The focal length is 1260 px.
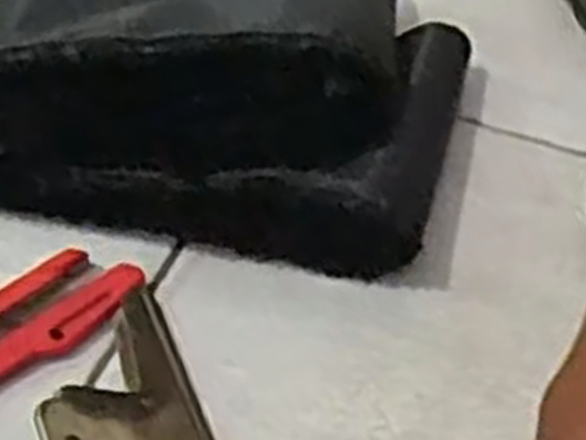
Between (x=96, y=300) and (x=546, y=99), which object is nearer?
(x=96, y=300)

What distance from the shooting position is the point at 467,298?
0.46 meters

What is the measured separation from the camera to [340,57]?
1.487ft

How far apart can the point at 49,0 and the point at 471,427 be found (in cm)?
23.6

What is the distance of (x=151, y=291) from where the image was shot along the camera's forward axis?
45.4 centimetres

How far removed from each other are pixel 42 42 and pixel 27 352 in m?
0.11

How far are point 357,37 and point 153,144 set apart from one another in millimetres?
83

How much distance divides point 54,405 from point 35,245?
10.3cm

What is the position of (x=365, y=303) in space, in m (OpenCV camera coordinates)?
(0.026, 0.030, 0.455)

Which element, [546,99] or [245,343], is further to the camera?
[546,99]

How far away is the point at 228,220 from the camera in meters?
0.46

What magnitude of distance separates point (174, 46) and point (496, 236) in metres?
0.14

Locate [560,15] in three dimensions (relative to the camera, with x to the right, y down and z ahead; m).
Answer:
(0.113, -0.087, 0.554)

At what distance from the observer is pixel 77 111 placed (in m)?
0.45

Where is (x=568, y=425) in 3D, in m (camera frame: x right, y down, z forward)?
(0.069, 0.052, 0.323)

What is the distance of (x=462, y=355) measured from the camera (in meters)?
0.44

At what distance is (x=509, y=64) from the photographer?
53.7cm

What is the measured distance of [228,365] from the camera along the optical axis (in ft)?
1.45

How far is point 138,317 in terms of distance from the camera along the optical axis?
17.58 inches

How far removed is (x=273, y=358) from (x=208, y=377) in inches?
0.95
